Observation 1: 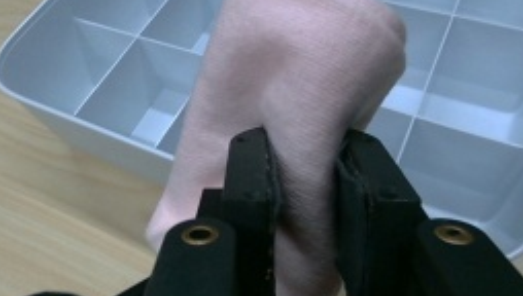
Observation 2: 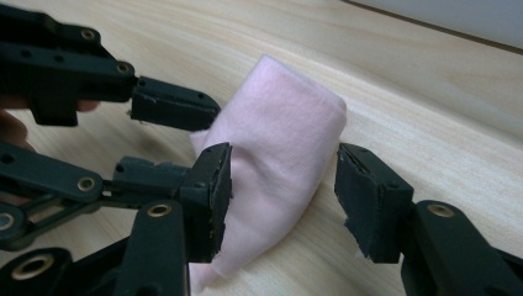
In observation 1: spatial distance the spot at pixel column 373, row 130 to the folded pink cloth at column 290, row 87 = 7.1 in
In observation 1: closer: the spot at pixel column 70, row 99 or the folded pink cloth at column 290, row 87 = The folded pink cloth at column 290, row 87
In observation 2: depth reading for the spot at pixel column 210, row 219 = 2.6 in
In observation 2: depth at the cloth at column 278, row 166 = 3.7 in
